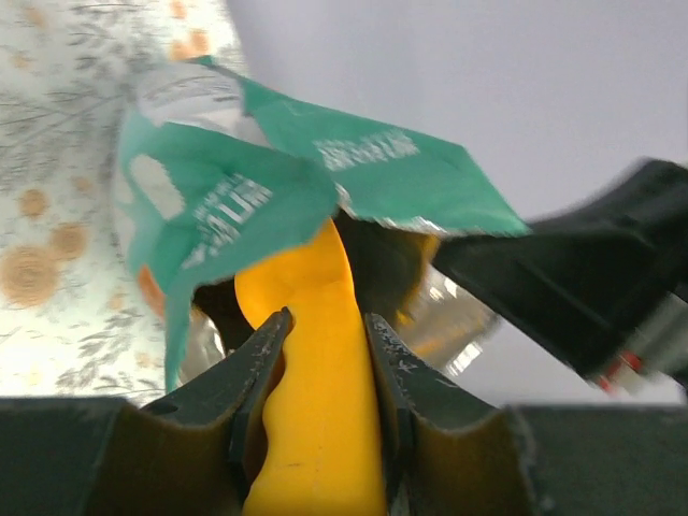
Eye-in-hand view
Quick one: depth of the teal bag at column 231, row 194, in cm? 18.4
Quick one: depth of the orange scoop at column 318, row 367, in cm? 10.5
Quick one: depth of the point at column 340, row 189, in cm? 17.3
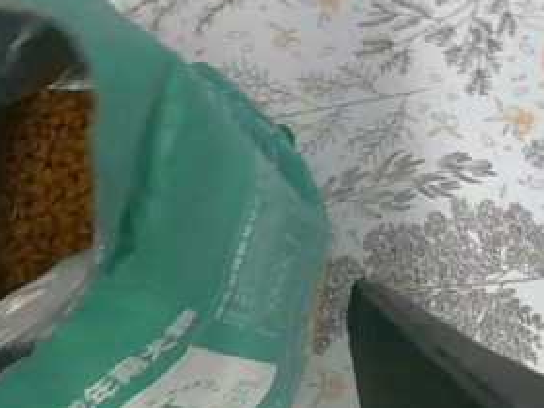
Quick one: depth of the point at column 422, row 206, in cm? 51.8
Quick one: depth of the point at column 475, row 210, in cm? 51.6
Quick one: depth of the point at column 523, row 224, in cm? 51.3
